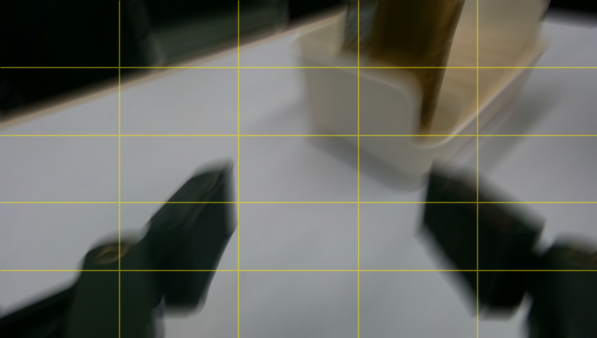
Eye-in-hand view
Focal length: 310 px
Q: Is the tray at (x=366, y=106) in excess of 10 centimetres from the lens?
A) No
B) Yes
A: B)
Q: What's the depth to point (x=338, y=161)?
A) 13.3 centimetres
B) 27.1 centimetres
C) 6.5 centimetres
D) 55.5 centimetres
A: B)
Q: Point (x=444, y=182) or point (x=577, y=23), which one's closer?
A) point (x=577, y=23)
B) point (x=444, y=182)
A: B)
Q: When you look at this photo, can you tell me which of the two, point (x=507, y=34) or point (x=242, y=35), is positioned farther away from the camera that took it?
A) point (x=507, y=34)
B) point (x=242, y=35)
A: B)
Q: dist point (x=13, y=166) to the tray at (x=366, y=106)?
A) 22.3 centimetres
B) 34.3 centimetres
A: B)
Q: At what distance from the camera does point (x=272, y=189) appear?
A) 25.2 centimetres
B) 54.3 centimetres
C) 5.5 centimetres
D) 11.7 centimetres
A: A)
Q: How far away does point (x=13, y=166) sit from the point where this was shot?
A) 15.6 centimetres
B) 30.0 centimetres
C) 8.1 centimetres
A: B)
